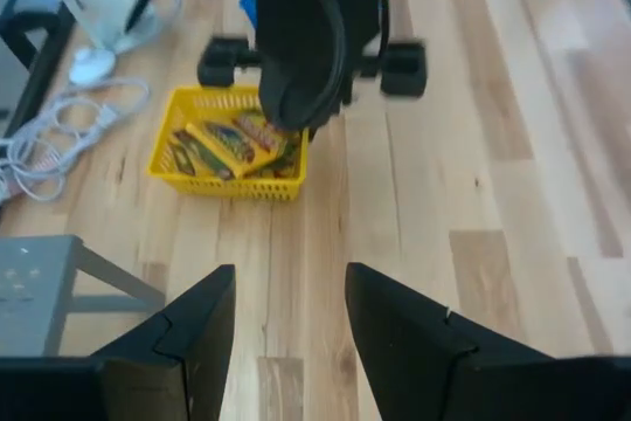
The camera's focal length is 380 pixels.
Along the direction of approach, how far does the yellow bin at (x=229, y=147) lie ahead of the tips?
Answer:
Around 10.5 in forward.
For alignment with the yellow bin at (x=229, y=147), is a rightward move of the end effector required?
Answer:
No
